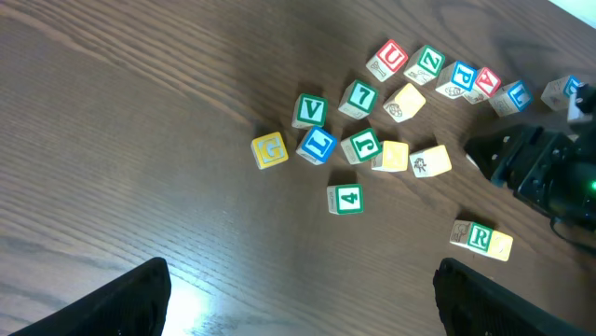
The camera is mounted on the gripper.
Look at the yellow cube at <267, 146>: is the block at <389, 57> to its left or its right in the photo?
right
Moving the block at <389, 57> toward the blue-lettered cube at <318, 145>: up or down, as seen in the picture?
down
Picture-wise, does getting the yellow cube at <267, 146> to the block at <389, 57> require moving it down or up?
up
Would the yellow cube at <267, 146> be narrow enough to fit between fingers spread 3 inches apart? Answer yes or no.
yes
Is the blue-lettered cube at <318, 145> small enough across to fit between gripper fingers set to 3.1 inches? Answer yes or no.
yes
